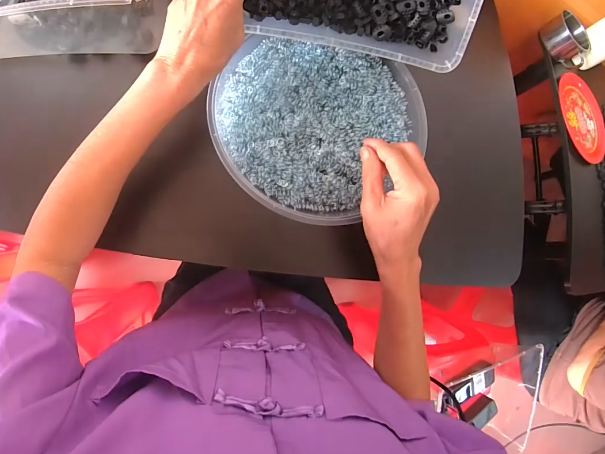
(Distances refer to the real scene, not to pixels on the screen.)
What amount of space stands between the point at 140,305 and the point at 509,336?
3.335ft

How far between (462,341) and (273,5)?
851mm

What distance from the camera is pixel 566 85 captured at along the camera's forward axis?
1.636 feet

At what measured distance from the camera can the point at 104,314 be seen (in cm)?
75.0

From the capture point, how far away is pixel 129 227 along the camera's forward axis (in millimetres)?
402

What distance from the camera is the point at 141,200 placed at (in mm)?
393

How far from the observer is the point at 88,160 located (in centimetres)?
23.8

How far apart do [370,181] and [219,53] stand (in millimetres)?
173

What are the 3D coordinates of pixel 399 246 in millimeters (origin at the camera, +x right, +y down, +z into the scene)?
(88, 18, 311)

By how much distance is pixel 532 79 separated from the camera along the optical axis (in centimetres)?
54.2

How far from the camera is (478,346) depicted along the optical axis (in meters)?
0.79

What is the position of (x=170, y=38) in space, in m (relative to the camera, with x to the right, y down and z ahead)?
(-0.103, -0.157, 0.246)

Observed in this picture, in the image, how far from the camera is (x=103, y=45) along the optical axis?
0.32 m

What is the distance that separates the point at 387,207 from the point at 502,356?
74.0cm

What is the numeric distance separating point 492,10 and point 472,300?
34.51 inches

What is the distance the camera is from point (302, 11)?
32.0cm

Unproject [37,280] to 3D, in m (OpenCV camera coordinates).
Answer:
(-0.195, 0.044, 0.207)
